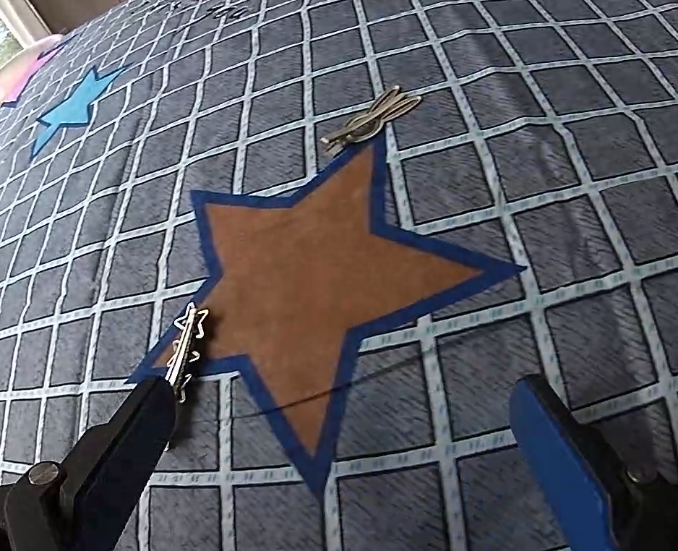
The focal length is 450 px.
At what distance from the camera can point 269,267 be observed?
18.7 cm

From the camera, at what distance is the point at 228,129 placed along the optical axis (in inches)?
9.62

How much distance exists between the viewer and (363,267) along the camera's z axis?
6.79 inches

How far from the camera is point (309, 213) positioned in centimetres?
19.3

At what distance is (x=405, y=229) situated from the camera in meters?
0.176

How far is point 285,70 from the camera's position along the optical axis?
0.258 metres

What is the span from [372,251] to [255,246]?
54mm

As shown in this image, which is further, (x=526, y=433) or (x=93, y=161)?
(x=93, y=161)

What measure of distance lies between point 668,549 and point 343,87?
0.242 m

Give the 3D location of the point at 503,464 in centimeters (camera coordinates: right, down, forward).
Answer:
(5.1, 5.9, 12.3)

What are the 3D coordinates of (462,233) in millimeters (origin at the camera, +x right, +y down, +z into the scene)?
(48, -16, 167)

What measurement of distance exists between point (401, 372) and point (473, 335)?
0.090 feet

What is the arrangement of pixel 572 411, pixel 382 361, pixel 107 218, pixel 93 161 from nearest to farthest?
pixel 572 411
pixel 382 361
pixel 107 218
pixel 93 161

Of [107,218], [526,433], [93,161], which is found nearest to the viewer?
[526,433]

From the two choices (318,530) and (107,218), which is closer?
(318,530)

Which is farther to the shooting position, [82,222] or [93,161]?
[93,161]

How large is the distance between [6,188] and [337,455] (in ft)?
1.288

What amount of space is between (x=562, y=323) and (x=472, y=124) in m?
0.103

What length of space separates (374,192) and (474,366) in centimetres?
8.6

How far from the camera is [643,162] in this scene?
154mm

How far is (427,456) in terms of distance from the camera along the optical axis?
0.433ft

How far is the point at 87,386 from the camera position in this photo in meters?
0.185

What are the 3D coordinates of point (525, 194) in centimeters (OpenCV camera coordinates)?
(7.5, -3.2, 16.6)
